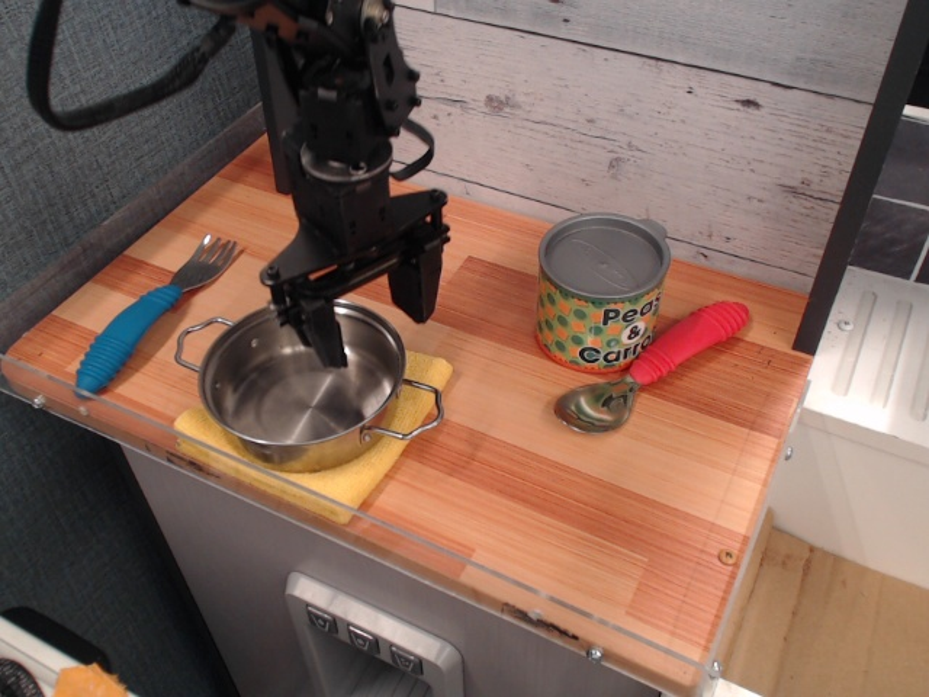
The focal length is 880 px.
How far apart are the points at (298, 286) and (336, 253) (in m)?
0.023
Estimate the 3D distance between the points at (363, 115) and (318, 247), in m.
0.074
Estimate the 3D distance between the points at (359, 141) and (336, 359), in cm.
11.7
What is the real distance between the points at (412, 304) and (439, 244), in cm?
4.3
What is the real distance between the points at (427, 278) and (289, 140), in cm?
9.8
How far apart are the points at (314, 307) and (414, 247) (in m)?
0.063
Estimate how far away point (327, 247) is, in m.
0.411
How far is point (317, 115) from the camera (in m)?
0.367
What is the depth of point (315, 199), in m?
0.405
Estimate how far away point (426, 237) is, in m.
0.439
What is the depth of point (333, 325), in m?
0.423
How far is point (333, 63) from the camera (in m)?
0.374
